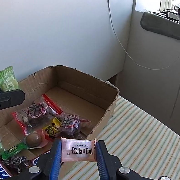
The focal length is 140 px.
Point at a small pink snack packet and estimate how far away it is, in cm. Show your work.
Position in the image: (78, 152)
Edge pixels: (78, 139), (78, 161)
Size in pixels = 161 - 139 = 22 px
True size ≈ 1.9 cm
Depth = focal length · true size / size in pixels = 140 · 1.9 / 22 = 12.1 cm
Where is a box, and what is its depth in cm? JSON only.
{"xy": [105, 114], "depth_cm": 19.8}
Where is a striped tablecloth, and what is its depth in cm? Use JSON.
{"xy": [144, 137], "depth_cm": 24.0}
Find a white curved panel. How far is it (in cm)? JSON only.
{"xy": [22, 22], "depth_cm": 22.1}
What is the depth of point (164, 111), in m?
0.566
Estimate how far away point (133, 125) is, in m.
0.260
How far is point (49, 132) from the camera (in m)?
0.234
